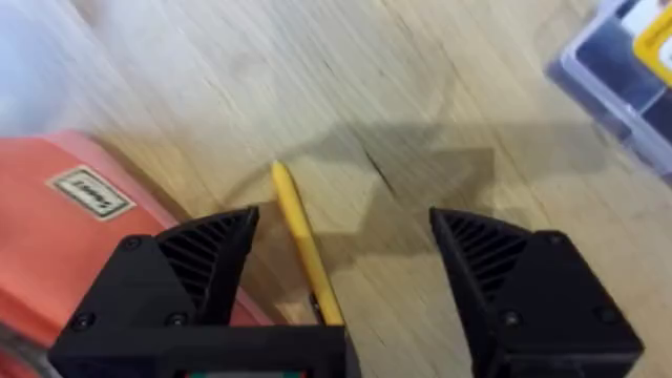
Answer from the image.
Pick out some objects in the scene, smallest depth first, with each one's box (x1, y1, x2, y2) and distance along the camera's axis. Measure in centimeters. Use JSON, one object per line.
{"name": "clear plastic organizer box", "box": [548, 0, 672, 184], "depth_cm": 18.2}
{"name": "yellow pen", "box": [272, 162, 343, 326], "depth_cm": 22.7}

